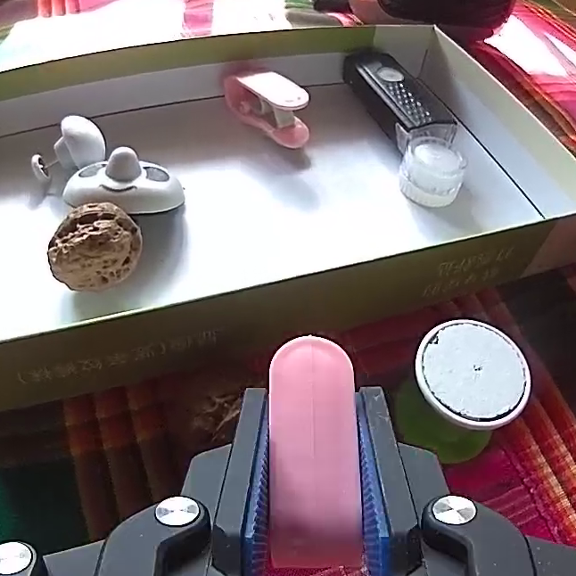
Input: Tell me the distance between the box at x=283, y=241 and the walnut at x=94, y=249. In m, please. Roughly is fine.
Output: 0.07m
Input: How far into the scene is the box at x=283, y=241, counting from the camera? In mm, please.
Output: 207mm
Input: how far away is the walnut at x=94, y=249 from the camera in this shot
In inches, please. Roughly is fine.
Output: 6in
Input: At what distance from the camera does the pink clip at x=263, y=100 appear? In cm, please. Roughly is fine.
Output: 23cm
